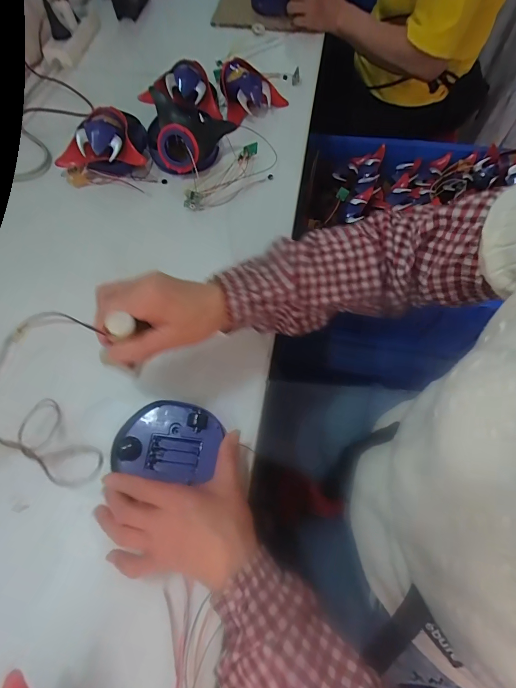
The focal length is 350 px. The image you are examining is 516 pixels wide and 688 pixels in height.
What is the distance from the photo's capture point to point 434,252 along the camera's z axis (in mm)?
313

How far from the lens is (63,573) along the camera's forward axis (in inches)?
13.65

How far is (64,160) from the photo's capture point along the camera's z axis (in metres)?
0.520

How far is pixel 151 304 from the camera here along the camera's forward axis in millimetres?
288

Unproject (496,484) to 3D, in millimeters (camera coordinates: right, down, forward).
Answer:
(158, 93, 234)

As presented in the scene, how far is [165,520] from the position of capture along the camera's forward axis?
0.297 m

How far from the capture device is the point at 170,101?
52.9 centimetres

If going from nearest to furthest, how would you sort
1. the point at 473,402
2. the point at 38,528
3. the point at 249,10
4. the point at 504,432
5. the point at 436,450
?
the point at 504,432 < the point at 473,402 < the point at 436,450 < the point at 38,528 < the point at 249,10

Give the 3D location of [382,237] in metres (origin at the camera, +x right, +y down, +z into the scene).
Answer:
(0.126, -0.108, 0.357)

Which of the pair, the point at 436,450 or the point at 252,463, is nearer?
the point at 436,450

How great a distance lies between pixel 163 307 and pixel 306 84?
573 millimetres

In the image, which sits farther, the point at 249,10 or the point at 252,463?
the point at 249,10

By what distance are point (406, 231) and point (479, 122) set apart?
3.405ft

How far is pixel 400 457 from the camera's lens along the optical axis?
0.369 m

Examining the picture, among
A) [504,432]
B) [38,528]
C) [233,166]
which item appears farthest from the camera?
[233,166]

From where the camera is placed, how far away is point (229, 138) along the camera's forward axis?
56.1 centimetres

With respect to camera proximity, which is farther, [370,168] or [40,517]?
[370,168]

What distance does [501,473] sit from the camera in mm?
231

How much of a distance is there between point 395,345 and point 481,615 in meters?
0.632

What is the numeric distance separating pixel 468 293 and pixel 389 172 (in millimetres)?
575

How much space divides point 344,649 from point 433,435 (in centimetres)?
17.9

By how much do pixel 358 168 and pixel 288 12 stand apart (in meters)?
0.339

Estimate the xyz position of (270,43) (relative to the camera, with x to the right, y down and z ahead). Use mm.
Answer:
(25, -588, 688)
